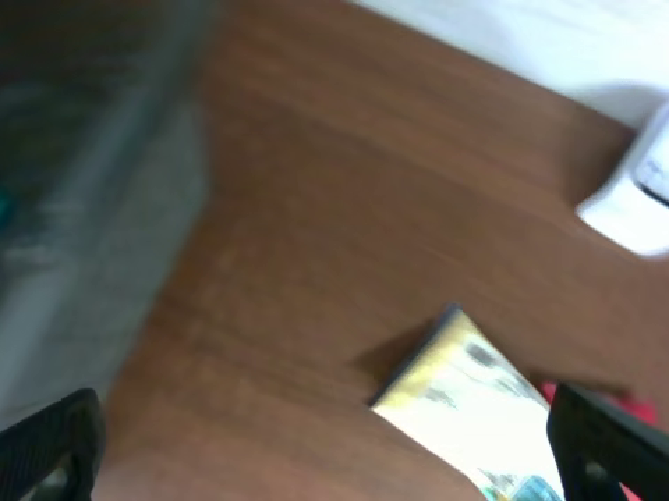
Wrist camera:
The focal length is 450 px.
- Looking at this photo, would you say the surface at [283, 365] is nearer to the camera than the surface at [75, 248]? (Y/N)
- N
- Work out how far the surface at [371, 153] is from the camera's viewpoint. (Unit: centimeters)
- Depth: 48.4 centimetres.
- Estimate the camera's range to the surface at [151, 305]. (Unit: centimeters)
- 43.3 centimetres.
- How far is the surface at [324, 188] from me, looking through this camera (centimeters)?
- The camera is 47.2 centimetres from the surface at [324, 188].
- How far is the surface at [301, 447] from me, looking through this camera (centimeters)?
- Looks like 42.2 centimetres.
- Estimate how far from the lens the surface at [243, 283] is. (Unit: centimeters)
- I'd say 44.6 centimetres.
